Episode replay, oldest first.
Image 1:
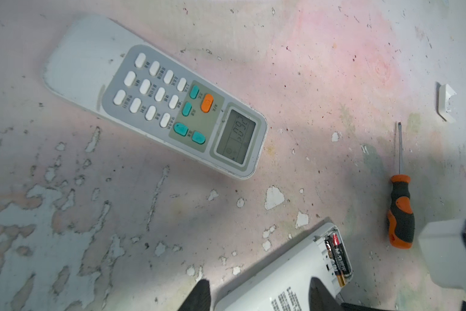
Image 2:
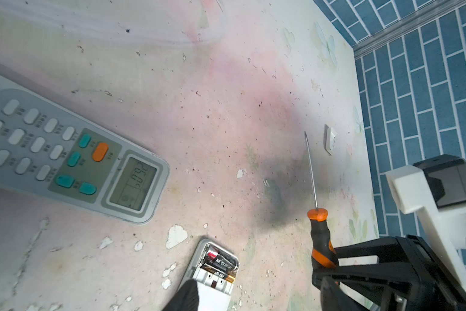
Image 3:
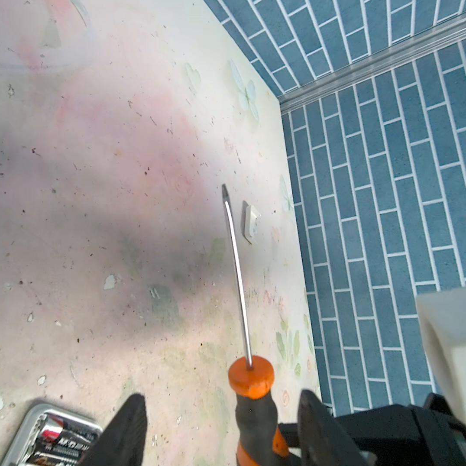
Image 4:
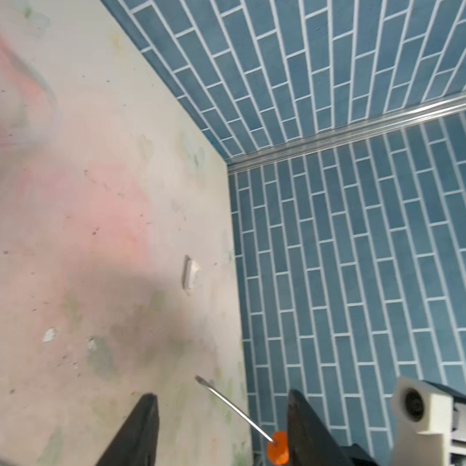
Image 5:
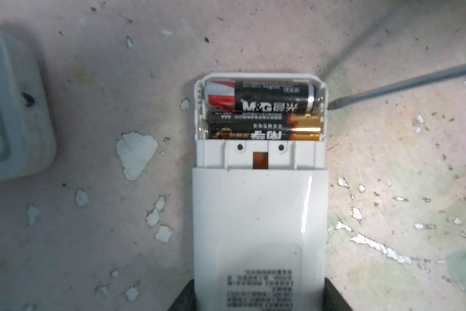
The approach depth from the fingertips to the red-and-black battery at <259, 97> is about 1 inch.
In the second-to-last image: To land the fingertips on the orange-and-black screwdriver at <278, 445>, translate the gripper 2 inches right, 4 inches down and 2 inches forward.
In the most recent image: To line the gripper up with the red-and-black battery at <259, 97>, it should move 0 inches right and 3 inches up.
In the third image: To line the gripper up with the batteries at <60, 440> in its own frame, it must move 4 inches down.
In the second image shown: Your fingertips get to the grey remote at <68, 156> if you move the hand 5 inches left, 1 inch up and 3 inches forward.
